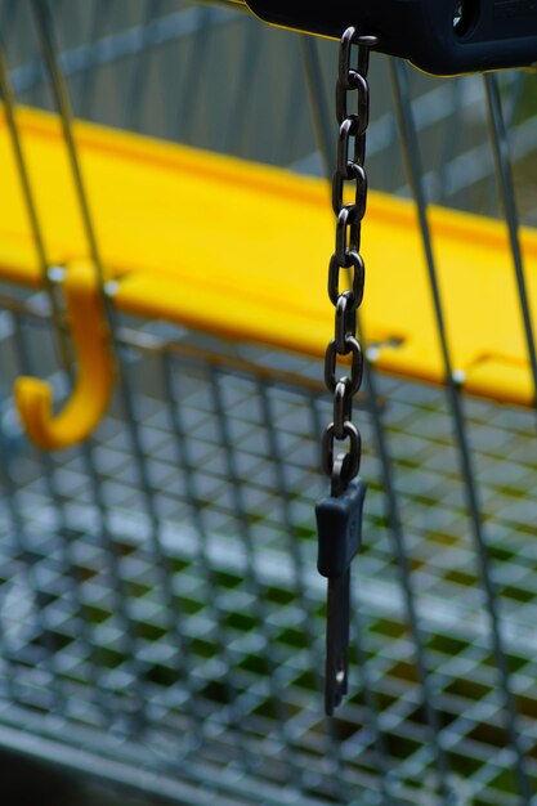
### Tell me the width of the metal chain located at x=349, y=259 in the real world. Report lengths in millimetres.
10 mm

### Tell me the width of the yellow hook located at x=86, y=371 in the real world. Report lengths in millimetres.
45 mm

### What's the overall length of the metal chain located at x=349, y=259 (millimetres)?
152 mm

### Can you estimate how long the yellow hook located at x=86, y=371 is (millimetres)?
89 mm

